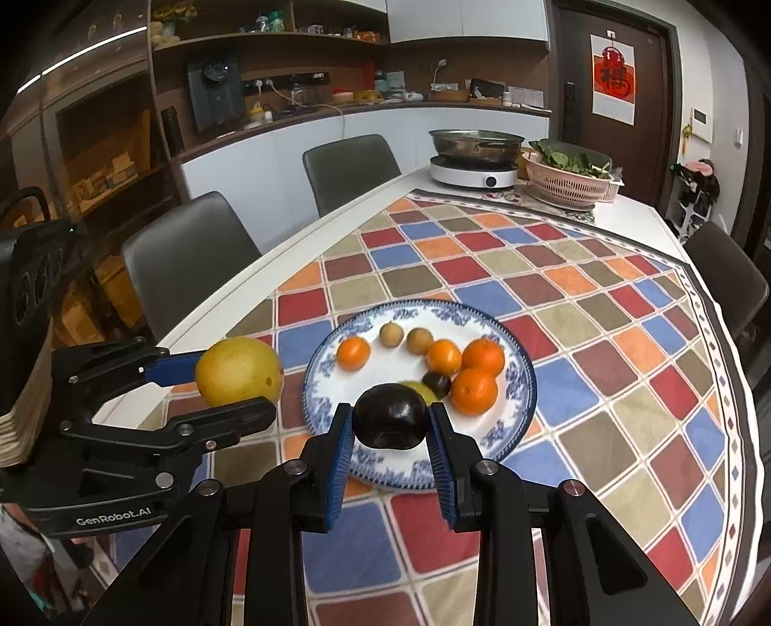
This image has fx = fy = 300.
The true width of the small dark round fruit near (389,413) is 2.8 cm.
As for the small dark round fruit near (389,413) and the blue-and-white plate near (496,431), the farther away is the blue-and-white plate.
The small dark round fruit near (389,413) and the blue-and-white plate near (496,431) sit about 15.8 cm from each other.
